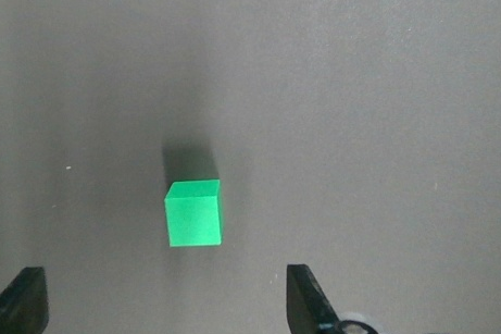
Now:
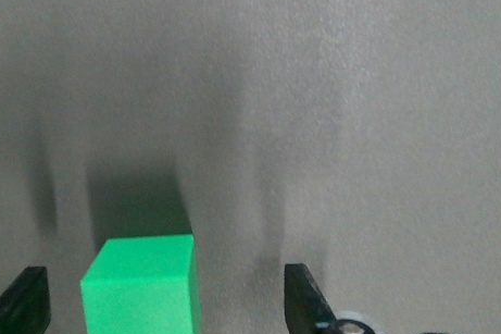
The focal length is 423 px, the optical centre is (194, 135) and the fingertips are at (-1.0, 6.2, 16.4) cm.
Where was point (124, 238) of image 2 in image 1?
[182, 181]
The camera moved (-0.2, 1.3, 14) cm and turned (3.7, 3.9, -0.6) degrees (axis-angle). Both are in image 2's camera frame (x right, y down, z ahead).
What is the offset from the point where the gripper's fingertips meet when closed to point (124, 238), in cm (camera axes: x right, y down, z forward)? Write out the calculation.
In image 1: (182, 181)
Lens distortion: small
Without the rotation = (182, 181) rotated by (-3.7, -3.9, 0.6) degrees = (152, 209)
Disparity in y = 209 - 238 = -29 px
Pixels from centre = 209 - 135 = 74 px
Depth = (focal length * move down - pixels from centre * move ahead) / disparity = (423 * 1.3 - 74 * 14) / (-29) = (549.9 - 1036) / (-29) = -486.1 / (-29) = 16.8 cm
Right of the camera = (x - centre x) * depth / focal length = (124 - 194) * 16.8 / 423 = -2.8 cm
Down from the camera = (y - centre y) * depth / focal length = (238 - 135) * 16.8 / 423 = 4.1 cm
From the fingertips = (right, down, depth) - fingertips = (-2.8, 4.1, 16.8) - (-1.0, 6.2, 16.4) = (-1.8, -2.1, 0.4) cm
Would closing now pinch that exact spot? no
